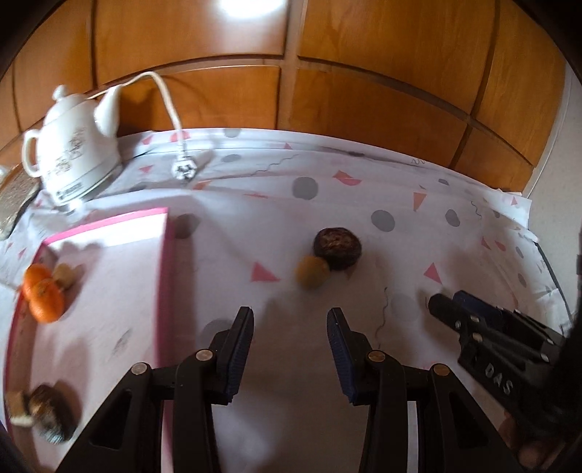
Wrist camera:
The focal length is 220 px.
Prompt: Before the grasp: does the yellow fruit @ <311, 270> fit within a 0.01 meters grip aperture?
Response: nope

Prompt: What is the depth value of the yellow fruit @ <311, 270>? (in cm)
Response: approx. 16.7 centimeters

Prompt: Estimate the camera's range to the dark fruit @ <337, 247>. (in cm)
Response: approx. 18.5 centimeters

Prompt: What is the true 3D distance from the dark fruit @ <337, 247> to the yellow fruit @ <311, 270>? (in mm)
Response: approx. 34 millimeters

